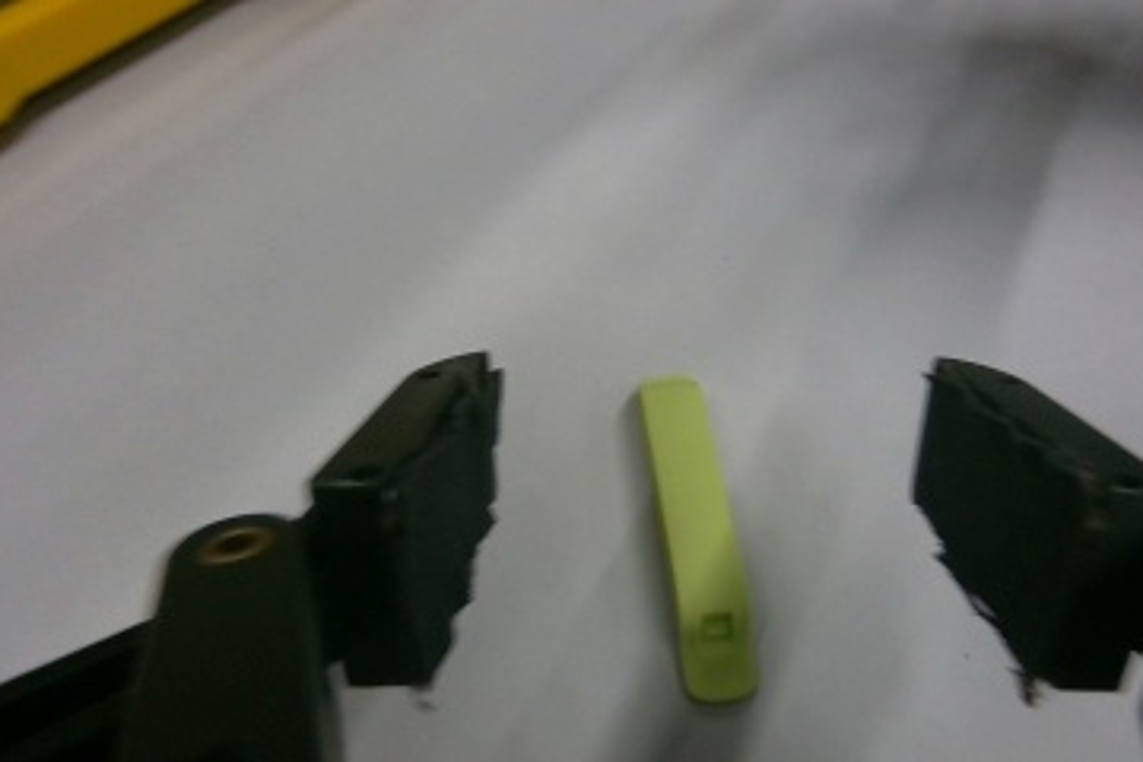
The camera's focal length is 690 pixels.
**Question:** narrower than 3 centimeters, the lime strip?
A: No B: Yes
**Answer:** B

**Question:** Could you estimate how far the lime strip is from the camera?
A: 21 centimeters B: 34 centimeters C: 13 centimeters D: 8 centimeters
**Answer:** C

